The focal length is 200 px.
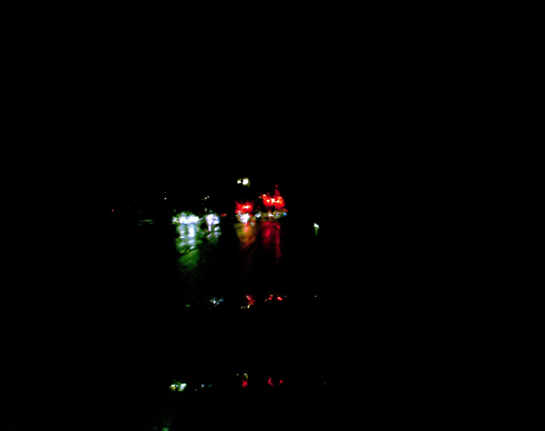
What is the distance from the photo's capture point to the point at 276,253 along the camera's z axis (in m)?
8.39

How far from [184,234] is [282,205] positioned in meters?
54.3

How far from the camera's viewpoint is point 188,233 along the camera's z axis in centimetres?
1693

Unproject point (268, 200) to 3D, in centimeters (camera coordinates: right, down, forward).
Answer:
(-253, -446, 6902)

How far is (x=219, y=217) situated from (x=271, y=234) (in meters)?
14.7

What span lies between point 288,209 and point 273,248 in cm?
6016

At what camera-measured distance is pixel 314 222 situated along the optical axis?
14.2m

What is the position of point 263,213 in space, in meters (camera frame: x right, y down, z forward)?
(-5.09, -0.22, 78.88)

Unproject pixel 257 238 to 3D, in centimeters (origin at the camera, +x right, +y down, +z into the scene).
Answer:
(-121, 158, 1318)

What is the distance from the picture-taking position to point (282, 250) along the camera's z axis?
29.1ft

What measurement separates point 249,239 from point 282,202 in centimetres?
5664

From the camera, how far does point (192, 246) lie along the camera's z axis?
33.5ft

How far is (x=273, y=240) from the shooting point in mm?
12599

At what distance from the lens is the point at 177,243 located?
11.4 metres

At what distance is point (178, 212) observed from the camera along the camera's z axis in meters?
51.4

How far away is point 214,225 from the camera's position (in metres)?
28.7
